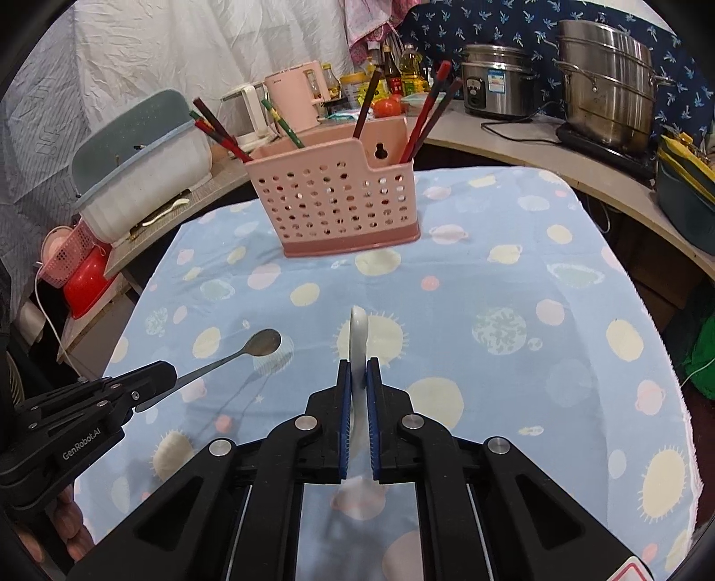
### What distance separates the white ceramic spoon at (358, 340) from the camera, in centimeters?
It's about 11.0 centimeters away.

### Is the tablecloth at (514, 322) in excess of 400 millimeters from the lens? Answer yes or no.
No.

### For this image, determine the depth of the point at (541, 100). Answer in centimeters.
Somewhere near 68.3 centimeters.

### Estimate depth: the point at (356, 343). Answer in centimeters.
Somewhere near 11.1 centimeters.

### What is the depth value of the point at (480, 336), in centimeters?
It's 22.7 centimeters away.

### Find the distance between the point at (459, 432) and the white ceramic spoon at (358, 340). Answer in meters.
approx 0.130 meters

